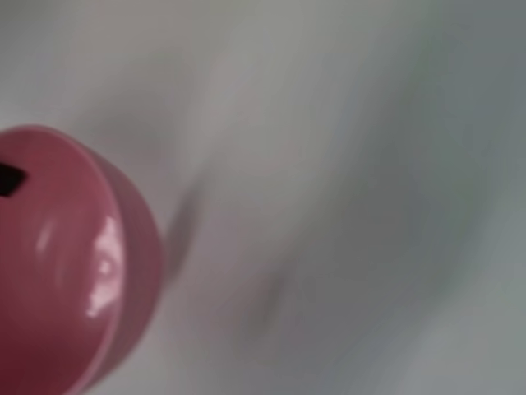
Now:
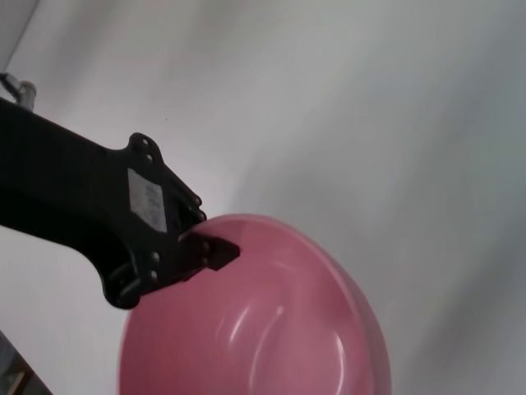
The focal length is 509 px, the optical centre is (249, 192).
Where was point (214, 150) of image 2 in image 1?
out of view
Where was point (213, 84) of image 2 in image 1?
out of view
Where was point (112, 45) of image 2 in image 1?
out of view
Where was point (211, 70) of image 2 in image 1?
out of view
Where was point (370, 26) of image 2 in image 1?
out of view
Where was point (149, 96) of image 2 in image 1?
out of view
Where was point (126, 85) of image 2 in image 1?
out of view
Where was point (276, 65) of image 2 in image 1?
out of view
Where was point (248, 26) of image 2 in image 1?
out of view
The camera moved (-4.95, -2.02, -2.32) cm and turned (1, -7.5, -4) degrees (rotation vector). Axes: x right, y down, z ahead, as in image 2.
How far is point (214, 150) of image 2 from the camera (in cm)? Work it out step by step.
Same point in image 1: out of view, so can't triangulate
Depth by eye ≈ 14.5 cm
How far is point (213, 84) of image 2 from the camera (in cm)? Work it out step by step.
Same point in image 1: out of view, so can't triangulate
Depth by eye ≈ 14.8 cm
